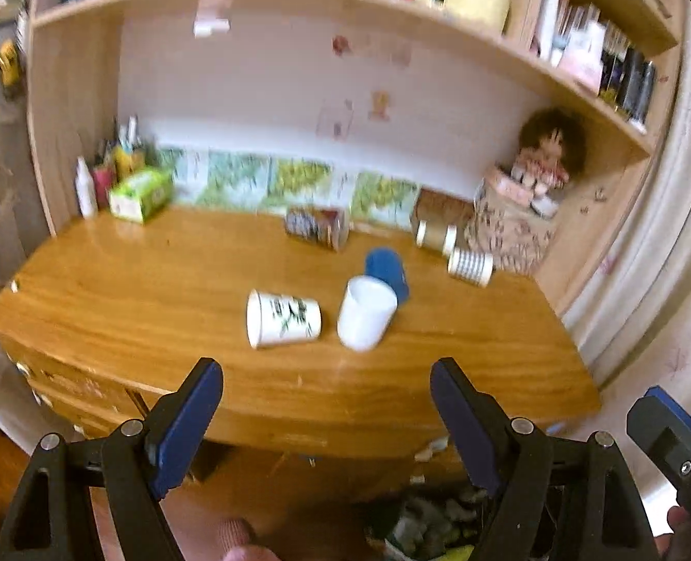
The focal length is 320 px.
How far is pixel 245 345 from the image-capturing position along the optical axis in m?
0.387

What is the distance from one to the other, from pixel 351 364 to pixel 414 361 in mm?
95

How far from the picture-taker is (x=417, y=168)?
69.0 centimetres

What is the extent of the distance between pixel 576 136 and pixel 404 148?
43.0cm

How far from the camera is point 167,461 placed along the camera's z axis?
59 millimetres

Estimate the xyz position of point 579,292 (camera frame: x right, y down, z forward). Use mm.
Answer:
(530, 28, 566)

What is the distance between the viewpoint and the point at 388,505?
691 millimetres

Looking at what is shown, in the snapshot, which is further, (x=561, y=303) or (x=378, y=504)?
(x=378, y=504)

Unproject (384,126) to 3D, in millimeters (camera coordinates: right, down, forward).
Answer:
(89, -334, 628)

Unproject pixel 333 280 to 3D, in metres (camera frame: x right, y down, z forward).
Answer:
(-0.020, 0.000, 0.529)

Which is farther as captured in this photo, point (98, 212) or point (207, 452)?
point (207, 452)

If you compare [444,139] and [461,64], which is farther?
[444,139]

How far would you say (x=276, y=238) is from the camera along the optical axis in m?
0.586

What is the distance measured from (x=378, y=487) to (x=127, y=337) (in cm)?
73.5

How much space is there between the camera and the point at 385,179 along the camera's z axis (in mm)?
707

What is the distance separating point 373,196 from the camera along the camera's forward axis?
0.735 meters

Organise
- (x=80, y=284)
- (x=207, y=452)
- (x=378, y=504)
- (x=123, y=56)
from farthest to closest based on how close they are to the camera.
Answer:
(x=207, y=452)
(x=378, y=504)
(x=123, y=56)
(x=80, y=284)

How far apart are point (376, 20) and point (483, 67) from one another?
0.251 metres

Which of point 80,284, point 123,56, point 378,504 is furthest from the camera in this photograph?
point 378,504

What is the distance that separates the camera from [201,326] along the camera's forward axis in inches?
15.37

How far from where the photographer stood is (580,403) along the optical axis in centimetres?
42.7

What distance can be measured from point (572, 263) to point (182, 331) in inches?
30.50

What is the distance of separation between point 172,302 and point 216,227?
211mm
